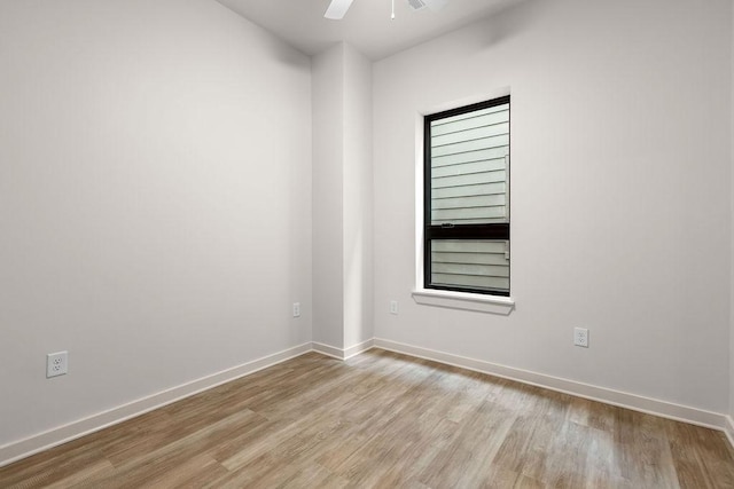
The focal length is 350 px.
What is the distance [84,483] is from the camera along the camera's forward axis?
4.77ft

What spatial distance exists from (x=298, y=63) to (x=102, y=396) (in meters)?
2.81

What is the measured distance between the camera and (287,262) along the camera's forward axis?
2.94 metres

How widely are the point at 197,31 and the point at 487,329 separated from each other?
2.94 metres

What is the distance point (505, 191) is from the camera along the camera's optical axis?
2.70 m

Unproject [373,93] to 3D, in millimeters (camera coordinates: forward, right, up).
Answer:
(3252, 59, 1427)

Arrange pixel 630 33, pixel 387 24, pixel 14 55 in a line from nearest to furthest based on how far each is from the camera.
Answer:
1. pixel 14 55
2. pixel 630 33
3. pixel 387 24

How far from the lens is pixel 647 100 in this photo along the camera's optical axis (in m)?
2.00

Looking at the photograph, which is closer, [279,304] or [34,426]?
[34,426]

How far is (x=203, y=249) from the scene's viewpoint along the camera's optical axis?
7.74 ft

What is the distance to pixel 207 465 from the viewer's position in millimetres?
1569

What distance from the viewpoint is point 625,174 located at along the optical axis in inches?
81.4

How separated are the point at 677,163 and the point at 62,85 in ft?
10.8

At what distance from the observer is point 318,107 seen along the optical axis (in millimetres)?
3096

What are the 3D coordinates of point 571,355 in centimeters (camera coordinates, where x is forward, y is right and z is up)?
(226, 134, -73)

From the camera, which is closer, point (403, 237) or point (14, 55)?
point (14, 55)

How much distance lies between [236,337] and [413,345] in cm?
146

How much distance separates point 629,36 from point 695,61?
0.38 meters

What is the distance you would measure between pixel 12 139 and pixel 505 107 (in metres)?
2.99

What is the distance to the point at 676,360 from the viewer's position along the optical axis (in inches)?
76.6

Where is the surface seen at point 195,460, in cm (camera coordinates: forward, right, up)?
(160, -80, -101)

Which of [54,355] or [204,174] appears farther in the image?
[204,174]

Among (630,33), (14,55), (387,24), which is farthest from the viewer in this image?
(387,24)
